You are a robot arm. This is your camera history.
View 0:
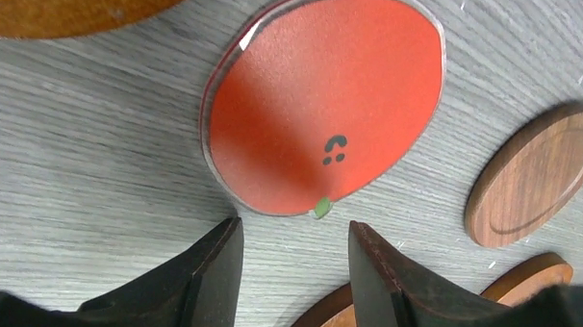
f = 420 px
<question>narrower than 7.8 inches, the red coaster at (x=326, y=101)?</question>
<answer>Yes.</answer>
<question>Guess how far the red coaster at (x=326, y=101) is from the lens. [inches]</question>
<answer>5.2</answer>
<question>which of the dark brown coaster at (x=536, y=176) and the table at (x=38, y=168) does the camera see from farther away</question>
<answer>dark brown coaster</answer>
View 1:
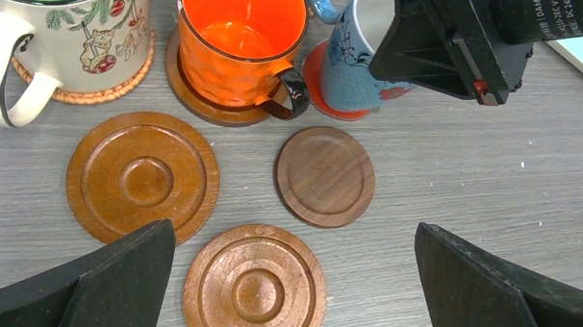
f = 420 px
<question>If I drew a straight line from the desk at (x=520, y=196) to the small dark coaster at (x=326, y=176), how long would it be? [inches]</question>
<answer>8.2</answer>
